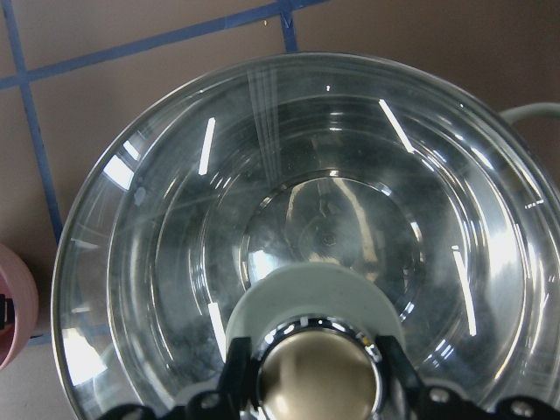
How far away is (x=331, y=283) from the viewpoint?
161 mm

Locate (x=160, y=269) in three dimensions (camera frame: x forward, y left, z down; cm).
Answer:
(24.3, 7.5, 3.7)

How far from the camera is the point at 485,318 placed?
0.23 meters

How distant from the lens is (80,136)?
358mm

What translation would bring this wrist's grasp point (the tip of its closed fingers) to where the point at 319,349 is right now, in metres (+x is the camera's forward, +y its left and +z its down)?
(-0.026, -0.001, -0.013)

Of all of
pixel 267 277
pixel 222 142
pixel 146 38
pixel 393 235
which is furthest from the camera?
pixel 146 38

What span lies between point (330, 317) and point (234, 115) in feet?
0.41

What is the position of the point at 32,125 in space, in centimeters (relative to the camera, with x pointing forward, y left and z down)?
(36.4, 22.8, -7.4)

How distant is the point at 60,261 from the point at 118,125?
19.3 centimetres

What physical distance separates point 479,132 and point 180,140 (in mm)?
148

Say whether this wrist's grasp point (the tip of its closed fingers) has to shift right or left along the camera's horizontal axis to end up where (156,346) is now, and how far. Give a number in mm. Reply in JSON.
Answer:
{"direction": "left", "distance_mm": 86}

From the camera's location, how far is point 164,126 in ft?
0.66

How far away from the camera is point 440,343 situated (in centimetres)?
25.8

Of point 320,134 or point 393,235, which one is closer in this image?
point 320,134

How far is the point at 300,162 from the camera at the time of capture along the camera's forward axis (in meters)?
0.27

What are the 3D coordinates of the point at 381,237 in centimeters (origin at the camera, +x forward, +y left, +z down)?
(28.2, -6.7, 2.1)

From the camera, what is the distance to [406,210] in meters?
0.27

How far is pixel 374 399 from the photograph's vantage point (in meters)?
0.13

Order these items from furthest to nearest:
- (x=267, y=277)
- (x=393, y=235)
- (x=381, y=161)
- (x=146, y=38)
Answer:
1. (x=146, y=38)
2. (x=393, y=235)
3. (x=381, y=161)
4. (x=267, y=277)

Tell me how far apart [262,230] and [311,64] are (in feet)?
0.43

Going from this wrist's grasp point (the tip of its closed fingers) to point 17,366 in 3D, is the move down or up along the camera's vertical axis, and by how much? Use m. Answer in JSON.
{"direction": "down", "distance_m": 0.093}

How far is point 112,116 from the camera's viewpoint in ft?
1.16

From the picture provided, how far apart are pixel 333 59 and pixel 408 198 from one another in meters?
0.12

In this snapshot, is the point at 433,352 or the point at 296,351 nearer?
the point at 296,351

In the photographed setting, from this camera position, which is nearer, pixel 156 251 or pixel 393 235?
pixel 156 251

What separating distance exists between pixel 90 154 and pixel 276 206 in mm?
186

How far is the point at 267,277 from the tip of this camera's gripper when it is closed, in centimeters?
3.7
